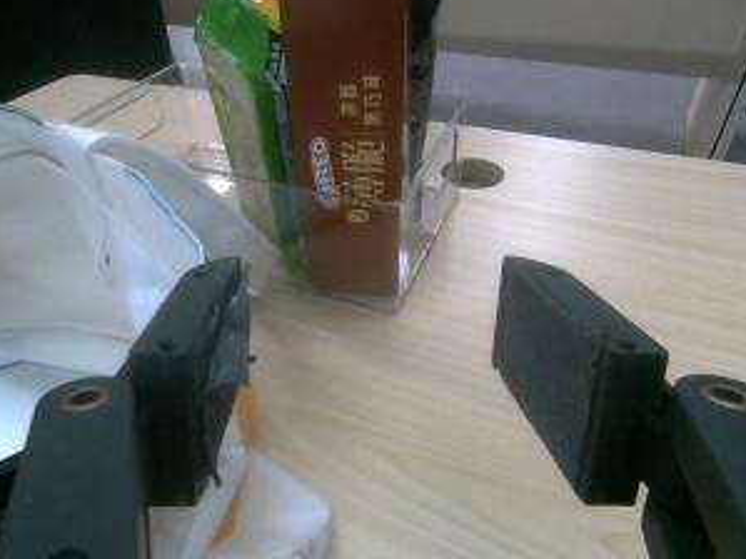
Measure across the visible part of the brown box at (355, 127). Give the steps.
Physical size ~ 5.3 cm
Edges: (293, 127), (405, 127)
Size in pixels = 405 - 293 = 112 px
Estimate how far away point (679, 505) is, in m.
0.066
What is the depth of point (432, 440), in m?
0.253
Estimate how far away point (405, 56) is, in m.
0.235
